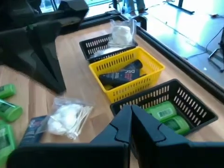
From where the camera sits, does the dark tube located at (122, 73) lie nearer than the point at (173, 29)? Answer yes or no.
Yes.
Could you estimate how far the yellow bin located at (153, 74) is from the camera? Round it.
33 cm.
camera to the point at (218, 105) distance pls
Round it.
31 cm.
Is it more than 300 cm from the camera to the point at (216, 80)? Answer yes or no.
No.
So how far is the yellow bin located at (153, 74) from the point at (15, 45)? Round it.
26 cm.
